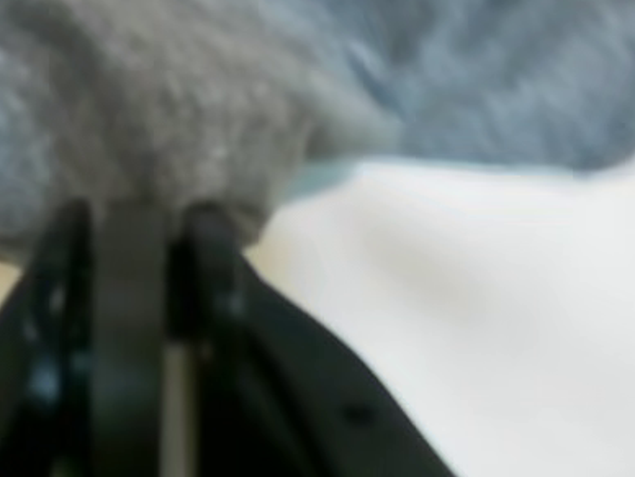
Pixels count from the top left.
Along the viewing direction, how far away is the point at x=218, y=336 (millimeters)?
94 millimeters, roughly.

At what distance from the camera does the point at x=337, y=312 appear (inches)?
Roughly 8.0 inches.

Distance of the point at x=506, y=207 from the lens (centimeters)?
About 20.4 centimeters.

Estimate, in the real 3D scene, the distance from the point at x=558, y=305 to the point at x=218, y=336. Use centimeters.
My estimate is 13.2 centimeters.

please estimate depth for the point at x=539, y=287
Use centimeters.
Somewhere near 20.9 centimeters.

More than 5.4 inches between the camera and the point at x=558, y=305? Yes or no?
Yes.

